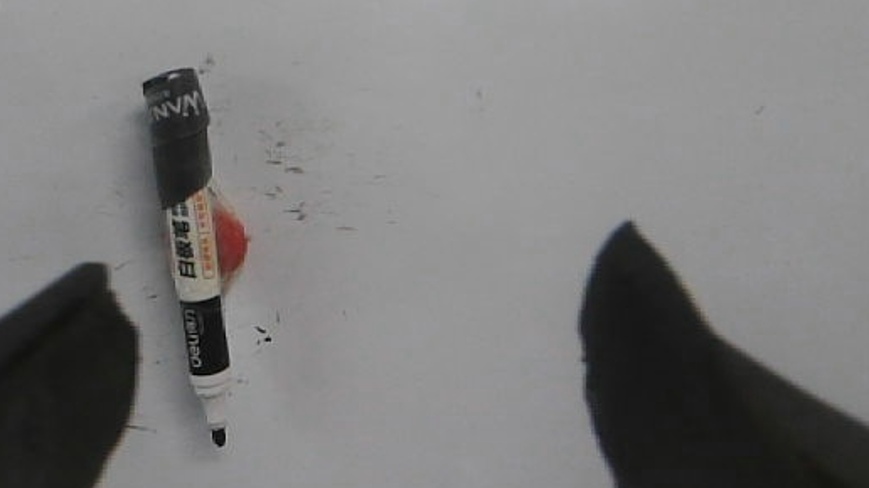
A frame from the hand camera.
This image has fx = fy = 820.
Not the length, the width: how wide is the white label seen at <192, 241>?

Maybe 0.6 inches.

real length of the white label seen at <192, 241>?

Looks like 1.4 inches.

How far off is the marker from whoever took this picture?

11.0 inches or so.

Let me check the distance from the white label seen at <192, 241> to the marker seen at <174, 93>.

It's about 2.1 inches.

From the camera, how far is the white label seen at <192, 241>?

11.4 inches or so.

